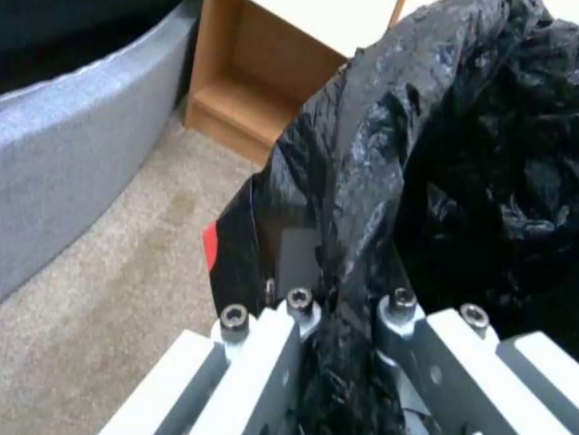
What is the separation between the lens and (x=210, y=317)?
515 millimetres

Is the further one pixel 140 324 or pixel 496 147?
pixel 140 324

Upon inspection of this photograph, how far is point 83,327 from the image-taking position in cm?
43.4

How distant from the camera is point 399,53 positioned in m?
0.129

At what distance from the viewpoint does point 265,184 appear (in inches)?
5.84

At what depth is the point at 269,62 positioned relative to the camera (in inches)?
40.63

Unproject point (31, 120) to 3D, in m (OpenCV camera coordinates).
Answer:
(-0.274, -0.077, 0.355)

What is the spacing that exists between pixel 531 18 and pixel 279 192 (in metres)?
0.135

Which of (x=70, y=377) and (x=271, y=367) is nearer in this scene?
(x=271, y=367)

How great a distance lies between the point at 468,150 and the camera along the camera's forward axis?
187mm

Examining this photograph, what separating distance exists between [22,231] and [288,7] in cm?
55.2

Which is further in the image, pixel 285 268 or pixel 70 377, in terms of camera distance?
pixel 70 377

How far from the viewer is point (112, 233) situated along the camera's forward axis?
54.7 centimetres

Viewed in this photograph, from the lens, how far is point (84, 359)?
410 millimetres

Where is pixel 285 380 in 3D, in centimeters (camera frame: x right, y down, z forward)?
(-0.1, 3.2, 8.5)

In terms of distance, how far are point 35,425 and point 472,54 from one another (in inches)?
18.32

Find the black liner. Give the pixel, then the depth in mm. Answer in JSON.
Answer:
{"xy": [354, 203], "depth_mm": 106}

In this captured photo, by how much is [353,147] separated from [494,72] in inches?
4.12
